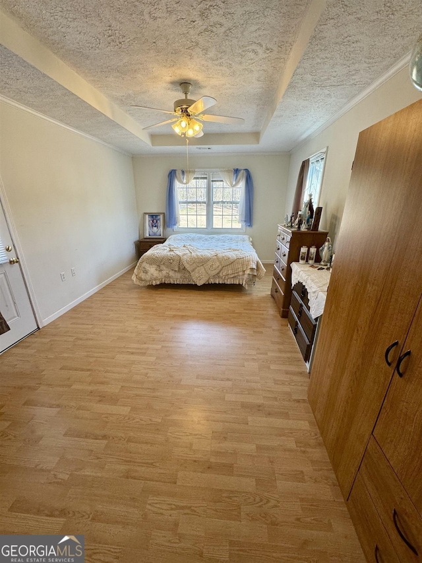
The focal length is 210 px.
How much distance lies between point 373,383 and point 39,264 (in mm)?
3280

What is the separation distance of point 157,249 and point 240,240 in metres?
1.76

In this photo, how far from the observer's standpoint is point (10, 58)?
152 centimetres

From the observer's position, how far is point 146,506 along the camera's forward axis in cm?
109

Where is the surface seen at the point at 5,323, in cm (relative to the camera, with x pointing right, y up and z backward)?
(-190, -39, -198)

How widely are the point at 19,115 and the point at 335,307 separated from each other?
348 centimetres

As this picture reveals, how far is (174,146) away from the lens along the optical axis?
415 cm

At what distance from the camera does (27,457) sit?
4.24ft

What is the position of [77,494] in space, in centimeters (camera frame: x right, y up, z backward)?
(-71, -113, -113)

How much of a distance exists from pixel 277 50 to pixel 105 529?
330 cm

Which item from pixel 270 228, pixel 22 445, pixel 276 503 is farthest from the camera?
pixel 270 228

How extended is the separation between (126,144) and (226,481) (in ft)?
15.8

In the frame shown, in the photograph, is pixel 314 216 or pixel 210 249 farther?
pixel 210 249

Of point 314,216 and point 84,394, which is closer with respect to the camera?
point 84,394

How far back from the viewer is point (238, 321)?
9.05 ft

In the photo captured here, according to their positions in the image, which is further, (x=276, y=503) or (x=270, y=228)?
(x=270, y=228)

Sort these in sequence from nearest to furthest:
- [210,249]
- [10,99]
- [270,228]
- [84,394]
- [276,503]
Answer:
[276,503], [84,394], [10,99], [210,249], [270,228]

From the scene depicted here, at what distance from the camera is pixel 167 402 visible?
1.64 m

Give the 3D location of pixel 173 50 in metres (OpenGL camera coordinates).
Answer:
(-0.31, 1.86, -1.72)

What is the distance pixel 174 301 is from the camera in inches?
130

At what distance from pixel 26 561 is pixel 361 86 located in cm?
378

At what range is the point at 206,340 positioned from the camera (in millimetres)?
2371

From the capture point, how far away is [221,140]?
4.01 m
